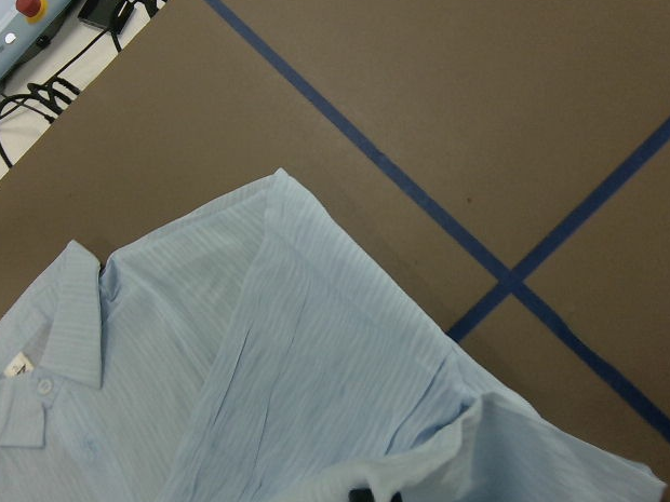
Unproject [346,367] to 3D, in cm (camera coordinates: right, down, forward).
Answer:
(0.7, 7.7, 33.0)

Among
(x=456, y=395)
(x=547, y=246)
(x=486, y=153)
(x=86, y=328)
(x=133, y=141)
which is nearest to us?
(x=456, y=395)

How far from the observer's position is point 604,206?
1.027ft

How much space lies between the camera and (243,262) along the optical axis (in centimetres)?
37.9

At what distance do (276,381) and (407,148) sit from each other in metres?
0.191

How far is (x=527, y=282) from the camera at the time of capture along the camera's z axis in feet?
1.035

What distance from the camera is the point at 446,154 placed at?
1.158 feet

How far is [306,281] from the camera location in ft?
1.172

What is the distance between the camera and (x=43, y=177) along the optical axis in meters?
0.468

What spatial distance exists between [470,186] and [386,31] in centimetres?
14.7

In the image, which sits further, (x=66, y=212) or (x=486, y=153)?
(x=66, y=212)

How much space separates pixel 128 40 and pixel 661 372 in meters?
0.641

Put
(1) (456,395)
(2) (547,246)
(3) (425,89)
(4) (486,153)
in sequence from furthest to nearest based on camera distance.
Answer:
(3) (425,89) → (4) (486,153) → (2) (547,246) → (1) (456,395)

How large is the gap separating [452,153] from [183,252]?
0.221 meters

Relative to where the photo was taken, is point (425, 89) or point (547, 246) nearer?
point (547, 246)

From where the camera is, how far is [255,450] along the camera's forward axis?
1.110 feet

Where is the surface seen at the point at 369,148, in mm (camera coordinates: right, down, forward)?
(25, -77, 372)

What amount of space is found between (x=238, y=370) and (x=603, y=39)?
342mm

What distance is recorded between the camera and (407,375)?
0.307 meters

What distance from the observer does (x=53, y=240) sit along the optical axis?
44.6 centimetres

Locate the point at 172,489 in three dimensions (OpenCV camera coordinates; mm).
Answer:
(-115, 169, 352)

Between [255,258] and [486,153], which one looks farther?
[255,258]

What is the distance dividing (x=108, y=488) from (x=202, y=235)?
201 mm
